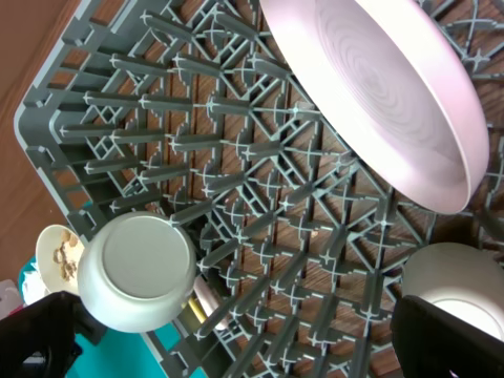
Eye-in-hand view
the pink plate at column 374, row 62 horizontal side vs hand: right
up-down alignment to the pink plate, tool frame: 51 millimeters up
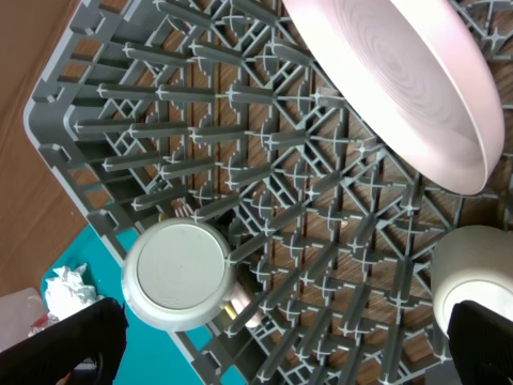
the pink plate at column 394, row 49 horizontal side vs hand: right
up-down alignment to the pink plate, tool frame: 59 millimeters up
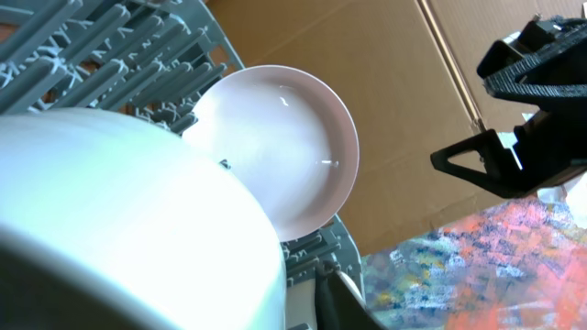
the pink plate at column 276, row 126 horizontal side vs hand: left
